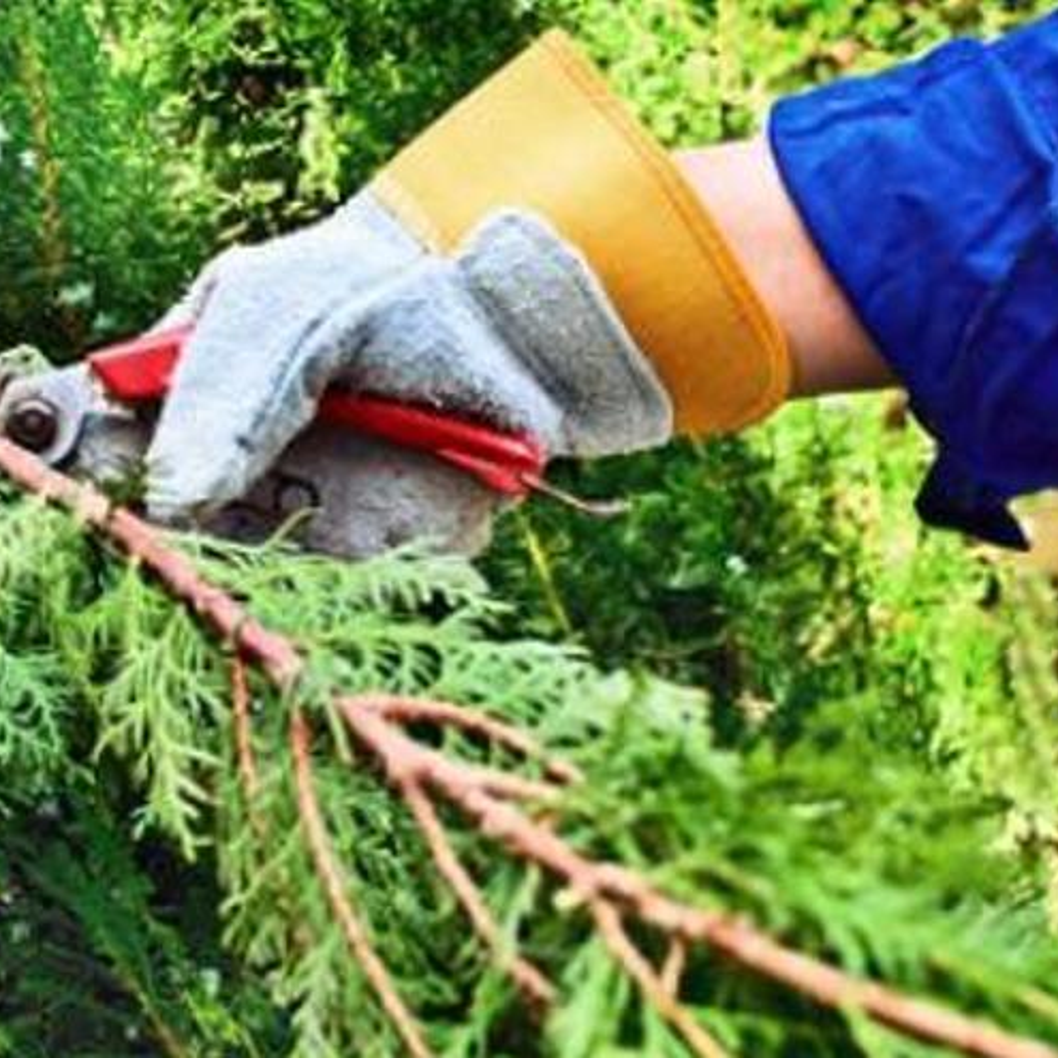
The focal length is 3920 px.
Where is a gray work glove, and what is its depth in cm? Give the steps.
Location: (398, 349)
Edge pixels: (159, 422), (625, 332)
Apparent size = sqrt((625 - 159)^2 + (422 - 332)^2) = 475 px
Actual size ≈ 11.9 cm
Depth = focal length * actual size / apparent size = 3920 * 11.9 / 475 = 98.2 cm
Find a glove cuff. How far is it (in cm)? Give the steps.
Location: (608, 221)
Edge pixels: (462, 101), (787, 392)
Apparent size = sqrt((787 - 462)^2 + (392 - 101)^2) = 436 px
Actual size ≈ 11.2 cm
Depth = focal length * actual size / apparent size = 3920 * 11.2 / 436 = 100.7 cm
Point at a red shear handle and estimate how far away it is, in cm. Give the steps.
Location: (343, 409)
Edge pixels: (90, 353), (543, 464)
Apparent size = sqrt((543 - 90)^2 + (464 - 353)^2) = 466 px
Actual size ≈ 11.7 cm
Depth = focal length * actual size / apparent size = 3920 * 11.7 / 466 = 98.4 cm
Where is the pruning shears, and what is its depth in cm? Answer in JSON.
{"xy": [127, 407], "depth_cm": 99.3}
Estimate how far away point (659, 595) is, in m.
1.217
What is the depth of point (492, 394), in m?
0.987
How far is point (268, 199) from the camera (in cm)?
117.7
